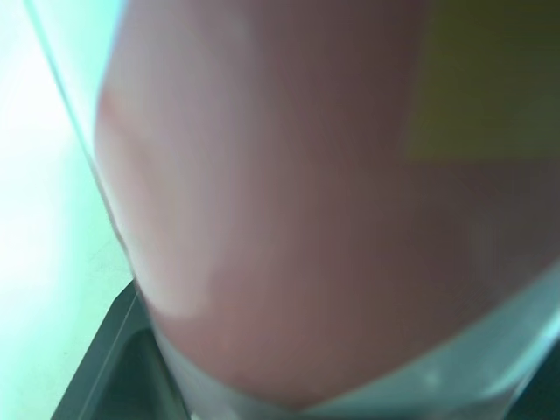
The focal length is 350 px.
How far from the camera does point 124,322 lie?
0.066m

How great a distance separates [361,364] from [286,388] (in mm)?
24

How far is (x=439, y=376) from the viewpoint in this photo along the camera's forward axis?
95 millimetres

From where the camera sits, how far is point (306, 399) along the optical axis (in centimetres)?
9.3

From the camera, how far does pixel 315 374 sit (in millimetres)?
101

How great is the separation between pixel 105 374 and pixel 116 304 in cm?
1.7

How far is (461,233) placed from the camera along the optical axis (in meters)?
0.125

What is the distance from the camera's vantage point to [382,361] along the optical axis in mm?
105

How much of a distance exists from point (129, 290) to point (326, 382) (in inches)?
2.38

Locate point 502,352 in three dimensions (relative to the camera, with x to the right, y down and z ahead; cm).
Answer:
(6.7, 4.4, 10.3)

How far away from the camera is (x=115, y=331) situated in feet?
0.213

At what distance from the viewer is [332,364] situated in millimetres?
103

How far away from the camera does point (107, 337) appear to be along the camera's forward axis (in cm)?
6.4

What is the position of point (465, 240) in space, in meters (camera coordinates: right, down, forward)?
(0.067, 0.012, 0.125)

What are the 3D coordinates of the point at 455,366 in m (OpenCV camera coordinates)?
(0.051, 0.047, 0.100)
